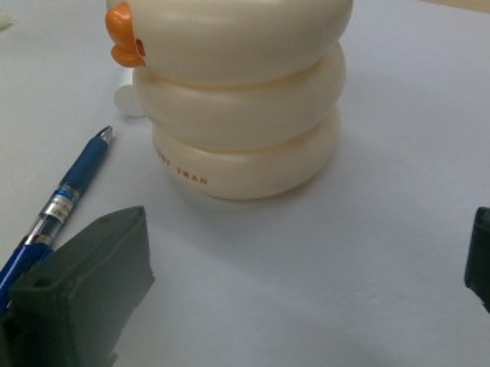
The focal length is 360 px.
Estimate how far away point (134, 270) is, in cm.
8.2
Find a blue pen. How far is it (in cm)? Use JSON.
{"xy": [33, 250], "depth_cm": 16.1}
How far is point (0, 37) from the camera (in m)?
0.34
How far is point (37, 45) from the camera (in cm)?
32.8
